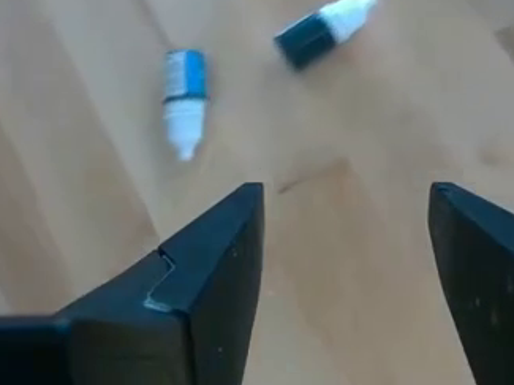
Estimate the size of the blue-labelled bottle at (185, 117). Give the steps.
Physical size ≈ 4.9 cm
Edge pixels: (185, 49), (185, 160)
Apparent size = 160 - 49 = 111 px
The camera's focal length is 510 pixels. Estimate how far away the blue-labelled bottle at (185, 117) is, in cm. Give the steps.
Depth = focal length × physical size / apparent size = 510 × 4.9 / 111 = 22.5 cm
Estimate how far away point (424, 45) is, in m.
0.23
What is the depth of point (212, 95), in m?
0.24
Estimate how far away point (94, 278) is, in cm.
22.6
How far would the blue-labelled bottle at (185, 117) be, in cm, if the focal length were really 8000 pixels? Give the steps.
Depth = focal length × physical size / apparent size = 8000 × 4.9 / 111 = 353.2 cm
